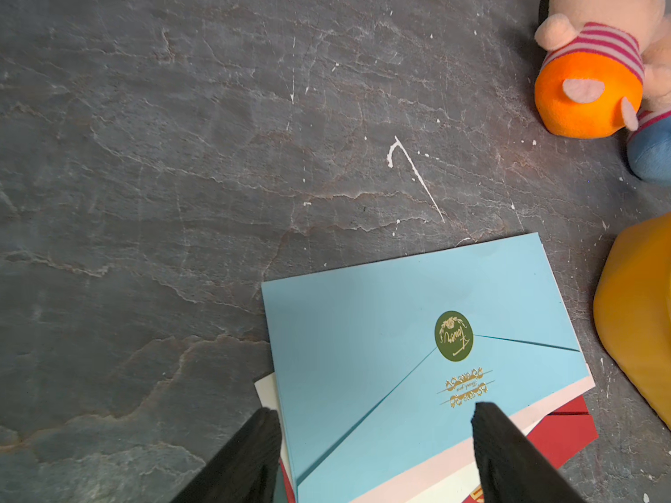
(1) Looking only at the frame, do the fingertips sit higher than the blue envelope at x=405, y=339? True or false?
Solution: false
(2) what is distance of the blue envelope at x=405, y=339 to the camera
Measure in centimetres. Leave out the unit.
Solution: 19.1
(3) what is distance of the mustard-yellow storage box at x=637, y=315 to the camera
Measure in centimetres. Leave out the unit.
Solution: 22.7
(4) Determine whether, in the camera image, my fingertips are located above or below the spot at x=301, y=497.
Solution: above
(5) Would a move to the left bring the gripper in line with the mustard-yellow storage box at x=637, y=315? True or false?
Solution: false
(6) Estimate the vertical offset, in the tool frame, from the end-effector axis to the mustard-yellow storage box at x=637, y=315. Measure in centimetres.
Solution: down by 5.2
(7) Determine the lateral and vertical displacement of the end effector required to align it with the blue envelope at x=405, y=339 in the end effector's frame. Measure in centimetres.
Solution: right by 1.9, then down by 4.2
